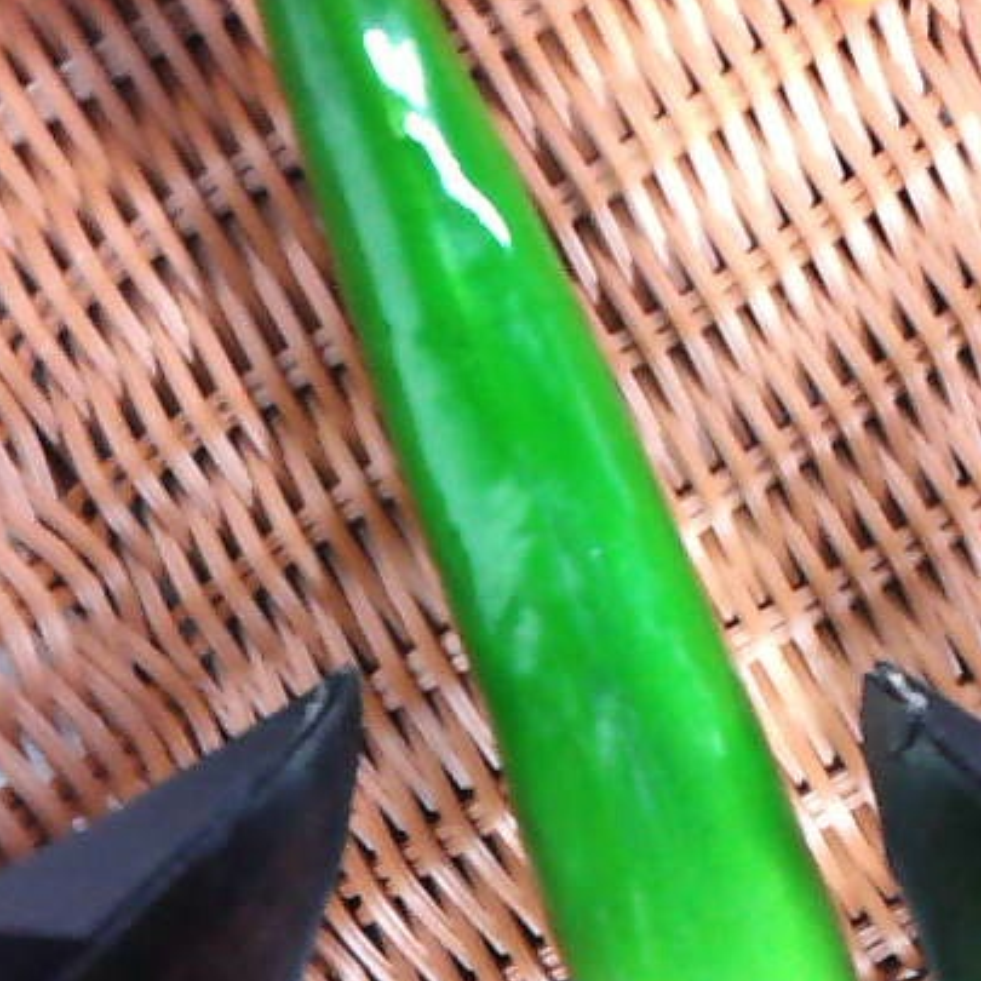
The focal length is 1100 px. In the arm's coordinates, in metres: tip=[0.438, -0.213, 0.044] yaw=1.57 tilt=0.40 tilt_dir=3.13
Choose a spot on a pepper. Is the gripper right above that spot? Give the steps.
Pepper: at (696, 926)
Spot straight below the gripper: (613, 703)
Gap right in the picture: about 0.010 m
Gap up in the picture: about -0.024 m
Picture right, in the arm's axes = (cos(yaw), sin(yaw)) = (cos(1.57), sin(1.57)) = (0.001, 1.000)
Picture up, in the arm's axes = (-sin(yaw), cos(yaw)) = (-1.000, 0.001)
Move = gap right * picture right + gap up * picture up = 0.010 * (0.001, 1.000) + (-0.024) * (-1.000, 0.001) = (0.024, 0.010) m
New position = tip + move = (0.438, -0.213) + (0.024, 0.010) = (0.462, -0.203) m
Length of the move = sqrt(0.024^2 + 0.010^2) = 0.026 m
Lined up (within 0.02 m)? 0.026 >= 0.02, so no
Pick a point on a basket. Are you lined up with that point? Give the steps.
Basket: at (974, 279)
Spot straight below the gripper: (613, 703)
Gap right in the picture: about 0.052 m
Gap up in the picture: about 0.056 m
Picture right, in the arm's axes = (cos(yaw), sin(yaw)) = (cos(1.57), sin(1.57)) = (0.001, 1.000)
Picture up, in the arm's axes = (-sin(yaw), cos(yaw)) = (-1.000, 0.001)
Move = gap right * picture right + gap up * picture up = 0.052 * (0.001, 1.000) + 0.056 * (-1.000, 0.001) = (-0.056, 0.052) m
New position = tip + move = (0.438, -0.213) + (-0.056, 0.052) = (0.382, -0.161) m
Length of the move = sqrt((-0.056)^2 + 0.052^2) = 0.076 m
Lined up (within 0.02 m)? 0.076 >= 0.02, so no
